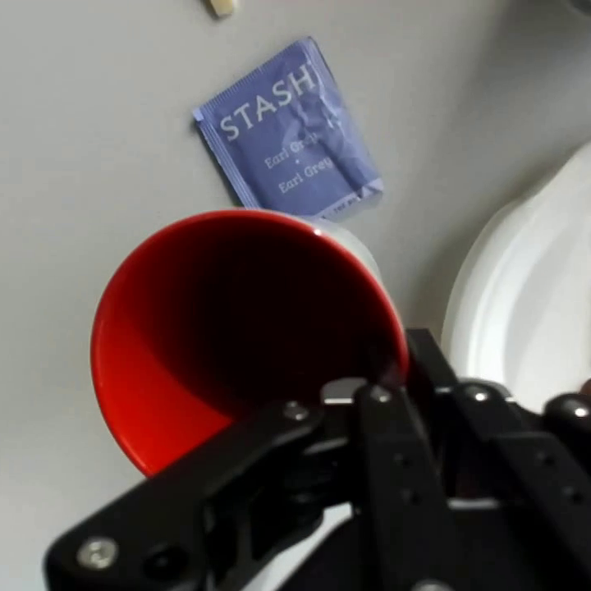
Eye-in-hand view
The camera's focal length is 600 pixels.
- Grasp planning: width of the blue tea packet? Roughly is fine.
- Around 0.06m, I'd say.
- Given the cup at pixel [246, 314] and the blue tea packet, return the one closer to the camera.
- The cup sits closer.
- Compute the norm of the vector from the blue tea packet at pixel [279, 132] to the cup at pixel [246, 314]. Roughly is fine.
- Somewhere around 0.09m.
